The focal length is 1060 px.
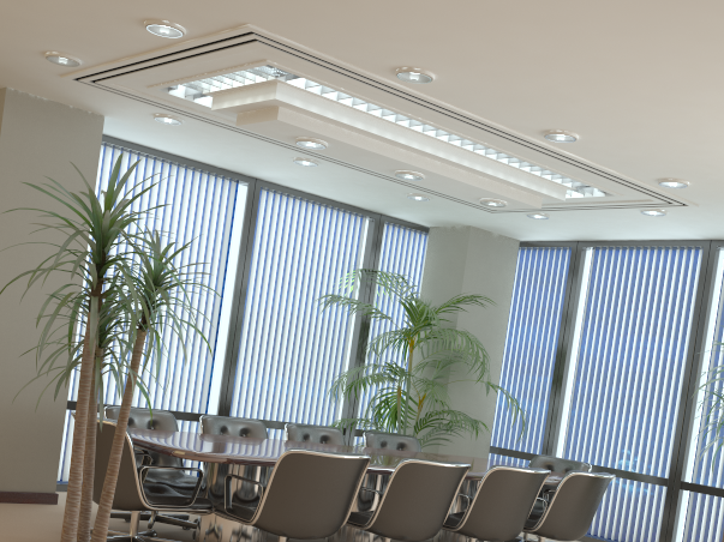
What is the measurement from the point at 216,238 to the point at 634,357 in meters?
4.27

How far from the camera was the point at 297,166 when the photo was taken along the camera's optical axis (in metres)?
9.29

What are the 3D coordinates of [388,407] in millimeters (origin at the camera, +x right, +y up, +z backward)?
(267, -1367, -10581)

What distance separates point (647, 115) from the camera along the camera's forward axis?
249 inches

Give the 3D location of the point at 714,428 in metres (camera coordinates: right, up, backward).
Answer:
(3.27, -1.46, -9.76)

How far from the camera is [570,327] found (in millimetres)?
11016

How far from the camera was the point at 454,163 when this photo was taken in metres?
7.84

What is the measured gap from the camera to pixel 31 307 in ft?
26.2

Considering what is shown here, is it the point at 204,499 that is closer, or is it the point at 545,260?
the point at 204,499

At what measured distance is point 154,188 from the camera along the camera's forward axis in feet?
31.3

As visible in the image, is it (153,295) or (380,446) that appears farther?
(380,446)

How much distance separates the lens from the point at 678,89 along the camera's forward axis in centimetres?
578

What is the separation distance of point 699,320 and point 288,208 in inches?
159

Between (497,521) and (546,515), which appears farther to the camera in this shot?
(546,515)

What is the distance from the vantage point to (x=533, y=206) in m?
8.61

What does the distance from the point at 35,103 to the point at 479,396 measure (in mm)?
5556

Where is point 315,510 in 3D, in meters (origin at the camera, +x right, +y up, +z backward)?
(-0.27, -1.40, -6.08)

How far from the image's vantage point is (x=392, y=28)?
546cm

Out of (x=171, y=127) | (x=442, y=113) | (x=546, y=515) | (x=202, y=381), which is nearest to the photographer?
(x=442, y=113)

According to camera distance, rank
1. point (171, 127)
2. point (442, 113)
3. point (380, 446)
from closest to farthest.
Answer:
1. point (442, 113)
2. point (171, 127)
3. point (380, 446)

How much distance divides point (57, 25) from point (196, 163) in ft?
11.6

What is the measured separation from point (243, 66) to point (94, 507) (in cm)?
378

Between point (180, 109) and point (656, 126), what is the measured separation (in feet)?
10.8
